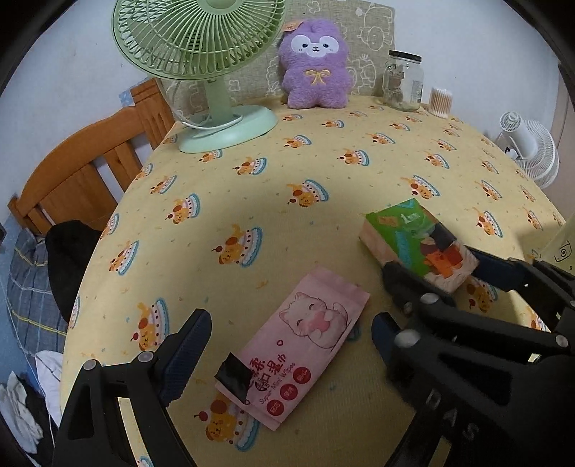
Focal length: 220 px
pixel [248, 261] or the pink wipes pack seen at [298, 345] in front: The pink wipes pack seen at [298, 345].
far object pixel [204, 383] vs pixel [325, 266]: Pixel [325, 266].
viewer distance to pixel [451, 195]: 7.0 inches.
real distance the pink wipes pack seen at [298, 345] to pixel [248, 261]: 2.7 inches.
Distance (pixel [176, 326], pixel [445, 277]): 6.5 inches.
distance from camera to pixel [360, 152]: 9.2 inches.
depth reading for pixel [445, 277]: 4.1 inches.
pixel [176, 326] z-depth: 4.8 inches.
